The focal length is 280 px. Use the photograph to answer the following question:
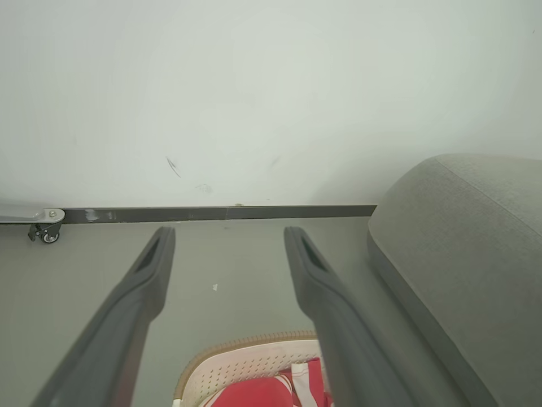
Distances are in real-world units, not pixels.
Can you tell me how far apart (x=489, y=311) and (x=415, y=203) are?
0.223 meters

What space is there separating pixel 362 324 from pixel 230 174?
2.228ft

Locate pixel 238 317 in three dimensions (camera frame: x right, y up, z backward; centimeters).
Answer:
(-6.7, -23.8, -57.8)

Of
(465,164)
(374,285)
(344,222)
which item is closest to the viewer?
(465,164)

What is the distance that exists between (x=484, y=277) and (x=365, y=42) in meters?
0.501

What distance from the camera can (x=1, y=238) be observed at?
0.573 m

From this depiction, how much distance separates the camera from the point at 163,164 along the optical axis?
649 mm

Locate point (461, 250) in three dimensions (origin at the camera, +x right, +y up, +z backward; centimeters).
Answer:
(32.4, -7.9, -51.0)

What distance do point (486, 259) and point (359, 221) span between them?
478 mm

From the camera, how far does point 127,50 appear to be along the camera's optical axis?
0.479 m

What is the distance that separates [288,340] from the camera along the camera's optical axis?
0.396 metres

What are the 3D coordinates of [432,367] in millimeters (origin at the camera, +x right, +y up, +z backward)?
(323, -329, -590)

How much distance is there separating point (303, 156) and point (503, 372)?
560mm

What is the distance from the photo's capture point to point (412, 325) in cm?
65.8

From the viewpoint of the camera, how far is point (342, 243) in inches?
33.29

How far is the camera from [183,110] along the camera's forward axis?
58.4 centimetres

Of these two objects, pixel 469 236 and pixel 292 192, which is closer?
pixel 469 236

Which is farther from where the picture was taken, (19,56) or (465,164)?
(465,164)

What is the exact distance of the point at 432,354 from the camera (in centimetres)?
60.9

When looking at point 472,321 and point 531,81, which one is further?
point 531,81

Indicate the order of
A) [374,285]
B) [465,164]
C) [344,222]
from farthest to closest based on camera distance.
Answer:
[344,222], [374,285], [465,164]

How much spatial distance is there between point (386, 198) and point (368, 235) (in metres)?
0.110

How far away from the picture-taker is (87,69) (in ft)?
1.558
